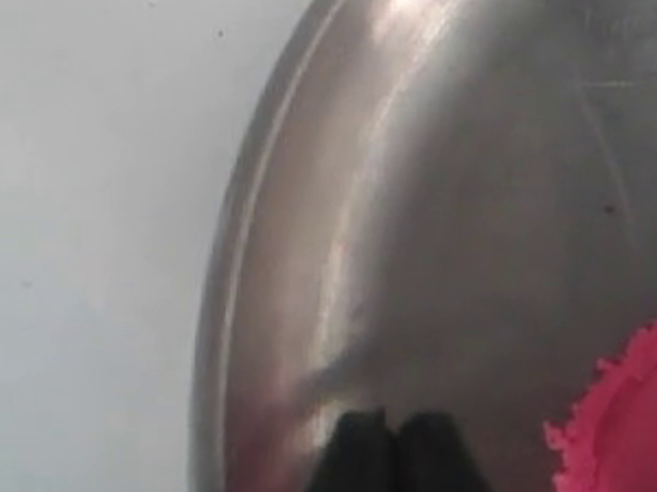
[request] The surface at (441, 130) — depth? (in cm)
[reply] about 16.7 cm
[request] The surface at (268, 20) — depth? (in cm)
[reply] about 17.0 cm
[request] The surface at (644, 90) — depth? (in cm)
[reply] about 18.0 cm
